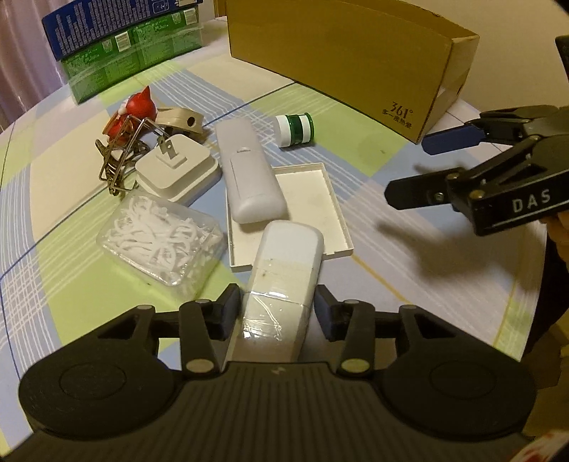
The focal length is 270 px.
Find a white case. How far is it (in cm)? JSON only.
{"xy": [255, 196], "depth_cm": 18.1}
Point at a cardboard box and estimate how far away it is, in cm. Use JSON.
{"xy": [392, 60], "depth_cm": 21.2}
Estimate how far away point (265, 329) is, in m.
0.13
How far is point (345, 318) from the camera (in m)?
0.10
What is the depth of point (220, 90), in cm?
32.0
